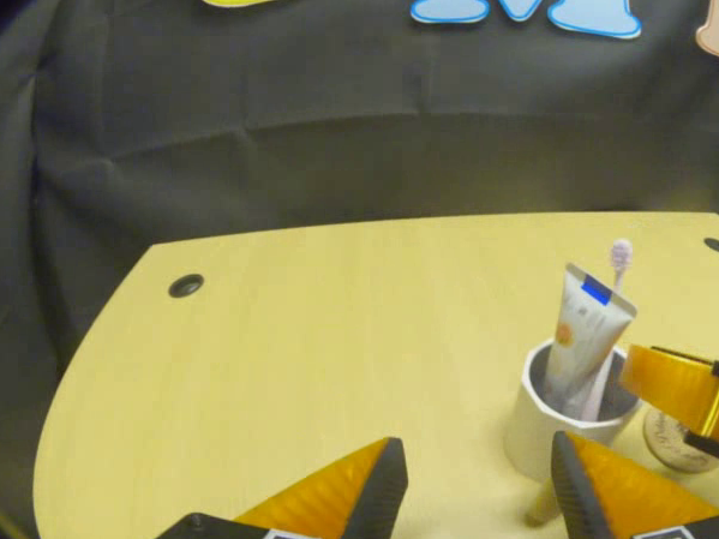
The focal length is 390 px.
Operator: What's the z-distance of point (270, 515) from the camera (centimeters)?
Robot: About 9.1 centimeters from the camera.
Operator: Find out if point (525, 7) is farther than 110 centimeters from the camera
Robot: no
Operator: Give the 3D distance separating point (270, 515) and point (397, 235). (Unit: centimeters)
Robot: Straight line: 61.3 centimeters.
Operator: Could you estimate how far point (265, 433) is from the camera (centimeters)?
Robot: That's 34.6 centimeters.
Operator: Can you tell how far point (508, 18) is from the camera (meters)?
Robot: 0.497 meters.
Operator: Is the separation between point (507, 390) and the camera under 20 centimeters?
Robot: no
